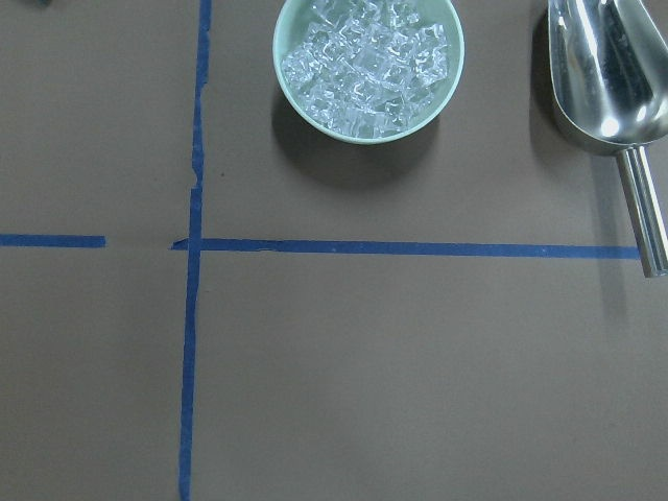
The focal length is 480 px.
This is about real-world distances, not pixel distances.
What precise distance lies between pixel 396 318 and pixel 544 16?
280 mm

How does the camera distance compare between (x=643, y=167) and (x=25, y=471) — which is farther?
(x=25, y=471)

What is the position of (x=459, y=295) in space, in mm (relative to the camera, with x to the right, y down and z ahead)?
(100, 38, 389)

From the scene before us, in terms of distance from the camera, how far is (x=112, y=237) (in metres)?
0.390

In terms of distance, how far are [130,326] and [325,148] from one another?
0.695 ft

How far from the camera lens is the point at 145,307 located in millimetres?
388

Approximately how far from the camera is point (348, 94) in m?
0.361

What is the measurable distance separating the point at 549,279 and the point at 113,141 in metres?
0.372

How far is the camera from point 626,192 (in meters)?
0.352

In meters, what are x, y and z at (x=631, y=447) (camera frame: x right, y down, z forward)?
(0.237, 0.159, 0.384)

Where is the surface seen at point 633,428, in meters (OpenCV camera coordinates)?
(0.238, 0.144, 0.385)

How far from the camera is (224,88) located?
0.397m

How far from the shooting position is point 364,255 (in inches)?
15.37

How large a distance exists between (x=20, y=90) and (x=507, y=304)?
0.435 m

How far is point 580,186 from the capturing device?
0.394 metres

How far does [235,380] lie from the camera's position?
38.5 cm

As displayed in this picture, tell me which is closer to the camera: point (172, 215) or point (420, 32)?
point (420, 32)

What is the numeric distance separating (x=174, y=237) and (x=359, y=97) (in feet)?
0.601

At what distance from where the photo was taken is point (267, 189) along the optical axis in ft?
1.288

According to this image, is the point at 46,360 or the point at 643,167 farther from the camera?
the point at 46,360

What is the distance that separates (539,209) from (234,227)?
0.248 metres
